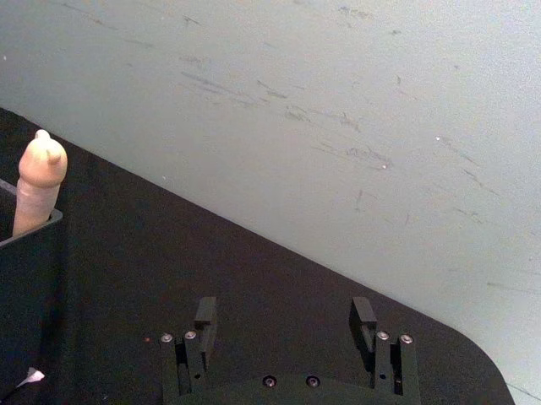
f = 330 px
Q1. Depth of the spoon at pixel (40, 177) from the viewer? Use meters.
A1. 0.140 meters from the camera.

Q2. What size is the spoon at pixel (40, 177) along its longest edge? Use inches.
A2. Somewhere around 1.8 inches.

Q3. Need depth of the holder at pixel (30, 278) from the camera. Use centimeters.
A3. 16.3 centimeters or so.

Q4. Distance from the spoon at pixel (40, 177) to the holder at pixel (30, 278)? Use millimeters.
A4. approx 57 millimeters

